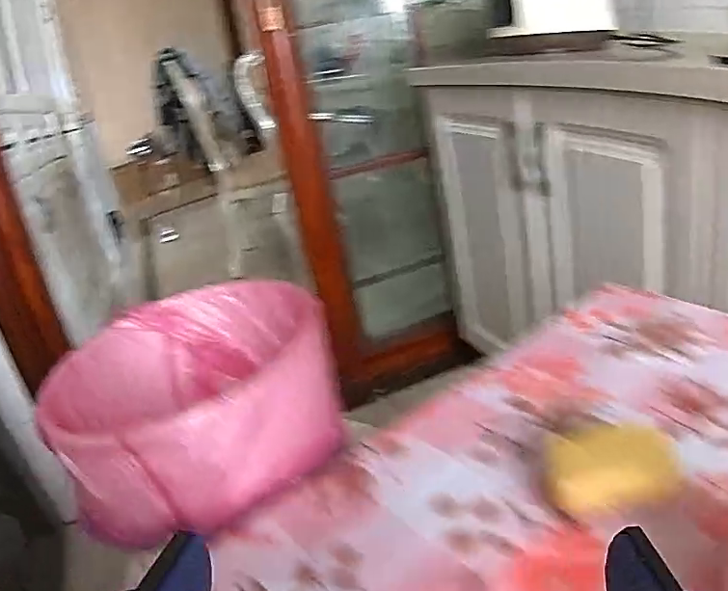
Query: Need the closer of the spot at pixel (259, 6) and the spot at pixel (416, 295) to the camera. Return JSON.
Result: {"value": "spot at pixel (259, 6)"}
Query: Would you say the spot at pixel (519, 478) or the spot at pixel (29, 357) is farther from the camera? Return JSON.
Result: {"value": "spot at pixel (29, 357)"}
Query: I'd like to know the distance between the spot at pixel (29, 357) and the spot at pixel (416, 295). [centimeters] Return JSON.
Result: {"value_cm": 101}
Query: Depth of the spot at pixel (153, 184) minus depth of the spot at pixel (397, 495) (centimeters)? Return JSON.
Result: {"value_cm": 492}
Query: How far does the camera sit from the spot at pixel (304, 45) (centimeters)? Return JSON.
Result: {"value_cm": 132}
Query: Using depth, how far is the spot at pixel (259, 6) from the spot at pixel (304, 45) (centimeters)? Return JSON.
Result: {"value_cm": 16}
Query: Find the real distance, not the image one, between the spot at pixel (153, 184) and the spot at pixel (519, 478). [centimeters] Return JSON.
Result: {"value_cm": 546}
